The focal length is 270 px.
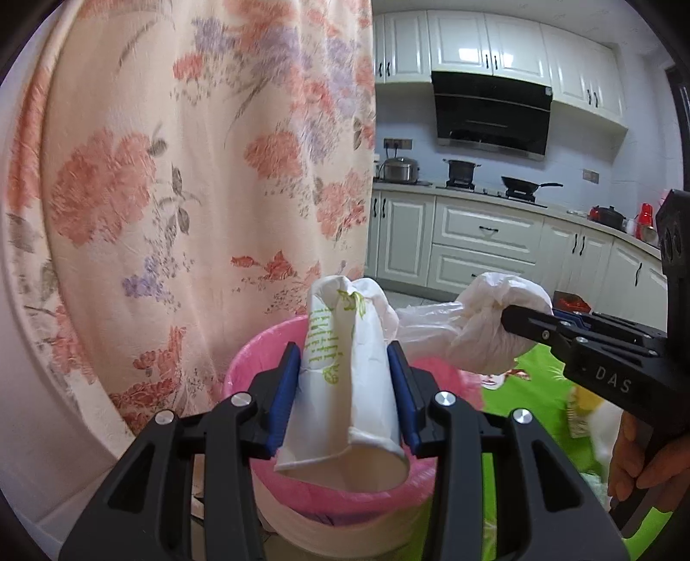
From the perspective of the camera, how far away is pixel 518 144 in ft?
4.91

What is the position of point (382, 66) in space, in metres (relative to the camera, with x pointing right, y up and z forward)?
(0.297, 1.675, 1.527)

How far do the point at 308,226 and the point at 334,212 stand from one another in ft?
0.47

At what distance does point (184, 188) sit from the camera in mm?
236

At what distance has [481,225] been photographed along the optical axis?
4.935ft

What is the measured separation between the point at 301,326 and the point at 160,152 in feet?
0.85

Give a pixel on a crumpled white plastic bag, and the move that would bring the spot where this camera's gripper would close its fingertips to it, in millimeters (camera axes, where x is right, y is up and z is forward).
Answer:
(487, 332), offset (94, 3, 23)

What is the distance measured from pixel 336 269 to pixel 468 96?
71.14 inches

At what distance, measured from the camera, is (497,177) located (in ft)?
5.74

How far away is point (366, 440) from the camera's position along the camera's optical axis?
6.8 cm

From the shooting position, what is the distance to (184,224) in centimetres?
24.8

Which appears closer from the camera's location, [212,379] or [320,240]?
[212,379]

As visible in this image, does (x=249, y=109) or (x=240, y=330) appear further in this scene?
(x=240, y=330)

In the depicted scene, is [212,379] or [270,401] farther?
[212,379]

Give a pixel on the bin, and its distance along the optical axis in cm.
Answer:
[301, 509], 15.8 cm

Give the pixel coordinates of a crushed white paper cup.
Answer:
(345, 371)

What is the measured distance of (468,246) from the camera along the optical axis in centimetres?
158.8

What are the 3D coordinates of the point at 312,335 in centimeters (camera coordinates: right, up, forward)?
(-1.3, -2.2, 11.3)

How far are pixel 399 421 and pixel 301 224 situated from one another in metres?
0.32

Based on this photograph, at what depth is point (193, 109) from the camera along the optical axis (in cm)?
21.0
